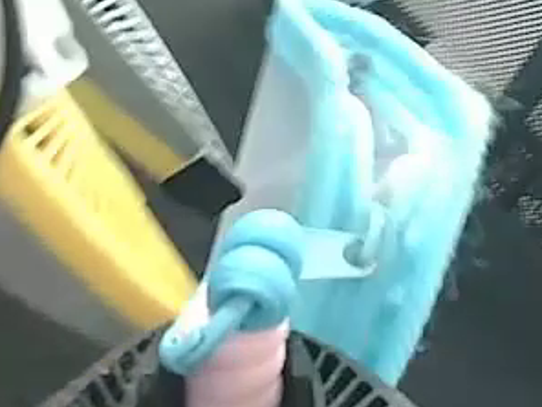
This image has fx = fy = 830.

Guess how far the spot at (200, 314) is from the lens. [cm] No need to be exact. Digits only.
11
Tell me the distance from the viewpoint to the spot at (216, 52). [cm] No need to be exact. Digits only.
57
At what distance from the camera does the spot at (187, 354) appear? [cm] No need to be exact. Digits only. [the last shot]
11
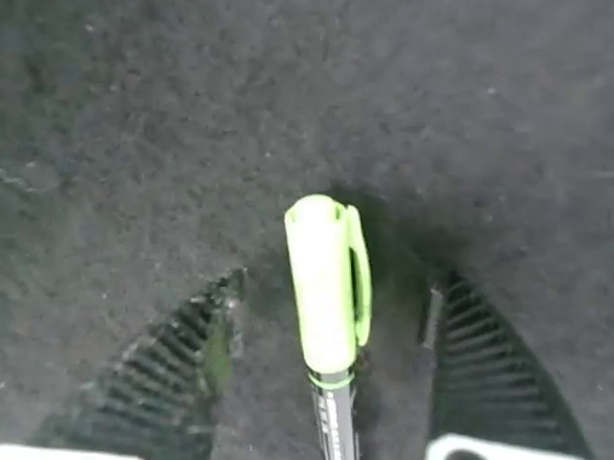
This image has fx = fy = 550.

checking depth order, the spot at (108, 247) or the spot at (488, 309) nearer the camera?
spot at (488, 309)
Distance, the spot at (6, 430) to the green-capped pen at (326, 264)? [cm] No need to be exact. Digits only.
12
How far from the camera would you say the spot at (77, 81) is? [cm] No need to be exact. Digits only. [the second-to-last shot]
18
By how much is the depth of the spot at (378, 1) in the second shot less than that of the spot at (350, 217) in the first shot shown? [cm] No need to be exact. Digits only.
7
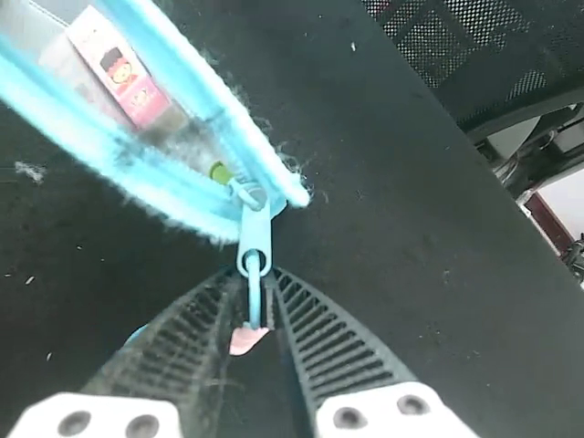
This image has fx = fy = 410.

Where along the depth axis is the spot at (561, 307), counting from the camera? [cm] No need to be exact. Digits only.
38
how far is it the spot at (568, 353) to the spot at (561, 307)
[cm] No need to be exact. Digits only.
4
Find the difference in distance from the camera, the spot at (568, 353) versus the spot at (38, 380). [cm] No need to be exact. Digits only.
15
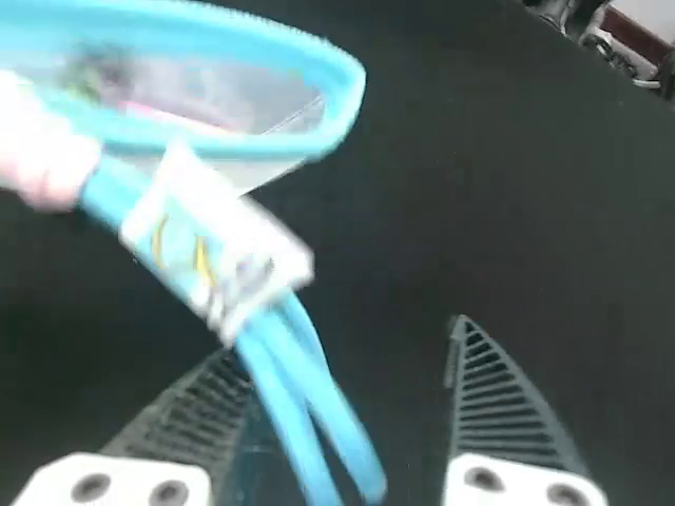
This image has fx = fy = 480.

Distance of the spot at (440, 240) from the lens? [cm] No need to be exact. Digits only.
34
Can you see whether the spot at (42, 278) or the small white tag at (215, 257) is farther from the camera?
spot at (42, 278)
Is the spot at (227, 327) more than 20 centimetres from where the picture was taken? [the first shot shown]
no
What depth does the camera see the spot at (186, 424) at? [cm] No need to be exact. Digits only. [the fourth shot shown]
9
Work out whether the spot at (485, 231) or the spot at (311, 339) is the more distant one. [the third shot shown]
spot at (485, 231)
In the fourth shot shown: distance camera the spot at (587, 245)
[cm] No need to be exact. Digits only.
36
